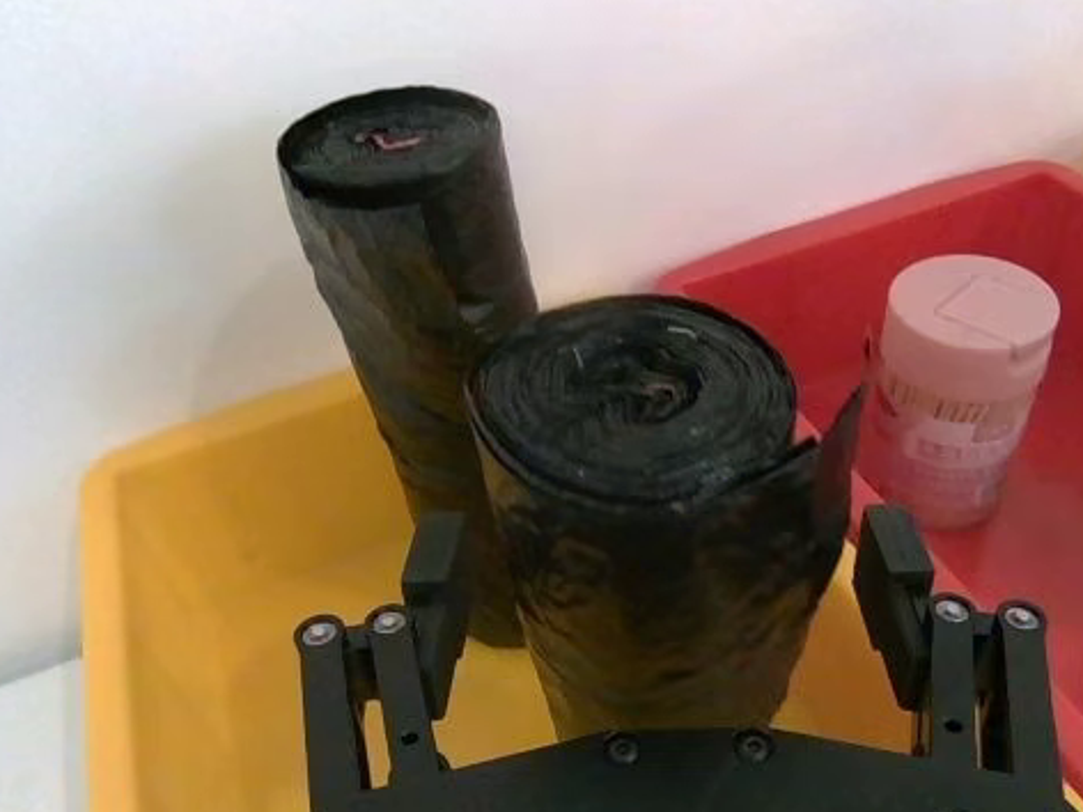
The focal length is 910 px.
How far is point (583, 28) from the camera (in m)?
0.26
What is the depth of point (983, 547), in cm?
31.2
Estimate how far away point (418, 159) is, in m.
0.19
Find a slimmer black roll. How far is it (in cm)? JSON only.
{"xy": [400, 253], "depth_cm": 18.2}
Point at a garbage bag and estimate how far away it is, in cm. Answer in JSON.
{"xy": [641, 436], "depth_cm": 12.0}
